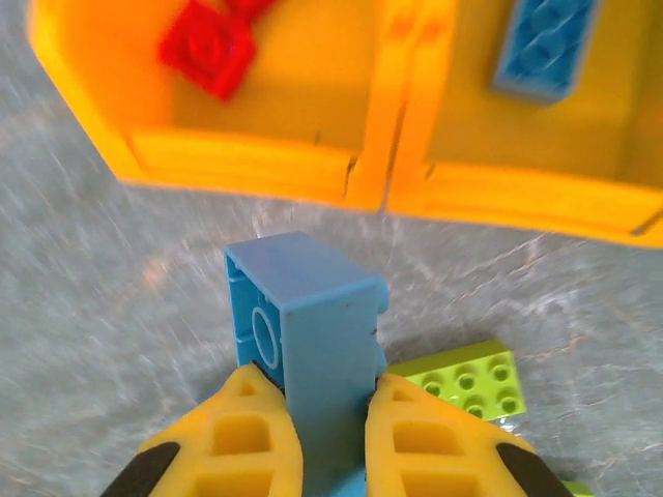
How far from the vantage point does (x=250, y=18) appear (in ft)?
0.61

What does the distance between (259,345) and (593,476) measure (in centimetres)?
22.1

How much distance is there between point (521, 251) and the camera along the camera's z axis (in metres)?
0.20

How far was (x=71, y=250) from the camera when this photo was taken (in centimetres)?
21.8

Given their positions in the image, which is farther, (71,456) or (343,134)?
(71,456)

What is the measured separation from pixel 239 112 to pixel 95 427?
193mm

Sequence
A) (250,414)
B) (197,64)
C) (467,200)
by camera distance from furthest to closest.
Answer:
(197,64)
(467,200)
(250,414)

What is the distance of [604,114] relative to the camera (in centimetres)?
19.0

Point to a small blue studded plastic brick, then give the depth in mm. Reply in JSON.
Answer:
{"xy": [306, 311], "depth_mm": 67}

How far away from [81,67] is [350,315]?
0.14 meters

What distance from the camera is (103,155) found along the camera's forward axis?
0.17 metres

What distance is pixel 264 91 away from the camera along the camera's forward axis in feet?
0.66

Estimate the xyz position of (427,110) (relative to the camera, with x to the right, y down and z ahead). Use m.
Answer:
(0.029, -0.042, 0.127)

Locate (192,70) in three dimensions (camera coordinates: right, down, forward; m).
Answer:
(-0.065, -0.078, 0.181)

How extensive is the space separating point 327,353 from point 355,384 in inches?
0.41

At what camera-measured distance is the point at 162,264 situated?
21.6 centimetres

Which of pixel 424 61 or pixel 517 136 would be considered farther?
pixel 517 136

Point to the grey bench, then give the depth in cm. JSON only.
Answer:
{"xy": [93, 300], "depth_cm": 22.0}

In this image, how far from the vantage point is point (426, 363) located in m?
0.20

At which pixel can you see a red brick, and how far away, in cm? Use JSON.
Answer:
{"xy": [207, 48], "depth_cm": 17.9}
